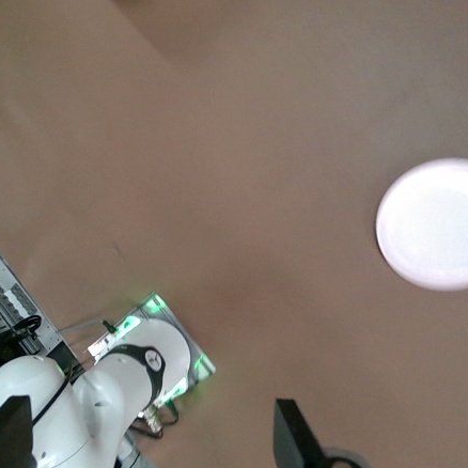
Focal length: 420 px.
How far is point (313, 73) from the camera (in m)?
0.65
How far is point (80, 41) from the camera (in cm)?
79.4
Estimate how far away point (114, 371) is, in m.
0.66
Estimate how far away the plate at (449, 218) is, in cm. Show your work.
Physical size ≈ 19.2 cm
Edge pixels: (449, 159), (449, 290)
Size in the image = 290 − 159 = 131 px
Depth = focal length × physical size ÷ size in the image = 420 × 19.2 ÷ 131 = 61.6 cm
